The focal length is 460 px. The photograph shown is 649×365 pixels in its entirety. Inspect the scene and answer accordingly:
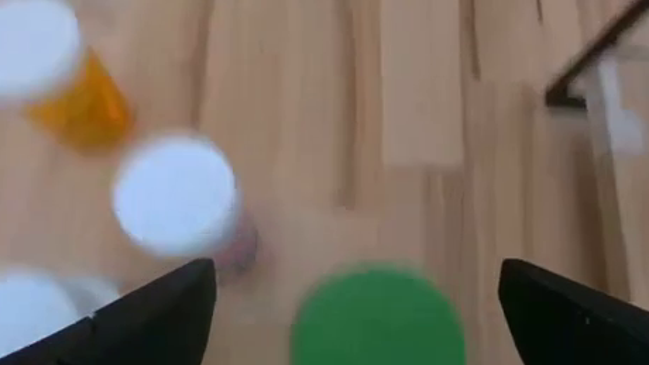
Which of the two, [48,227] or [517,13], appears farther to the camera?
[517,13]

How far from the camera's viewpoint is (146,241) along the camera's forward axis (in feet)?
0.448

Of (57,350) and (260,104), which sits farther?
(260,104)

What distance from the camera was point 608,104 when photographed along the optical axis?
0.196 metres

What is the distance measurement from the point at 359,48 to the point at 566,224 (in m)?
0.140

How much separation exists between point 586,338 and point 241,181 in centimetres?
17.2

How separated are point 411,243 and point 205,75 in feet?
0.448

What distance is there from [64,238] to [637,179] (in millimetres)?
251

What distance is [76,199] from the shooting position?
21.8 cm

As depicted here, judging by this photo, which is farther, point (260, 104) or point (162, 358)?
point (260, 104)

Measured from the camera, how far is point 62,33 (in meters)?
0.170

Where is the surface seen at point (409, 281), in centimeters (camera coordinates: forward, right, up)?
(11.7, 2.2, -2.5)

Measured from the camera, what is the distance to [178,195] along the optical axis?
141mm

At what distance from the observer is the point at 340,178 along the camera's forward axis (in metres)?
0.227

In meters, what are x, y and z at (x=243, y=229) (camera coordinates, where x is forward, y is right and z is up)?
(0.171, -0.030, -0.018)

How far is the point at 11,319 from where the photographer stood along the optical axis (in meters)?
0.110

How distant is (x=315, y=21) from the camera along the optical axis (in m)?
0.256

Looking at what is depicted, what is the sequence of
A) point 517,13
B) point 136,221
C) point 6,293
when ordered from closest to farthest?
point 6,293 → point 136,221 → point 517,13

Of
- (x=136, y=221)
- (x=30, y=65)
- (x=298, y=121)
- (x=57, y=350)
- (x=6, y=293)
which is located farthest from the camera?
(x=298, y=121)

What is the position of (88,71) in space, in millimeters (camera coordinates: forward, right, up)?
(183, -94, 44)

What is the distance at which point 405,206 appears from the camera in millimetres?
224

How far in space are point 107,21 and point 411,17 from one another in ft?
0.547

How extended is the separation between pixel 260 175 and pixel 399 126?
0.249 ft
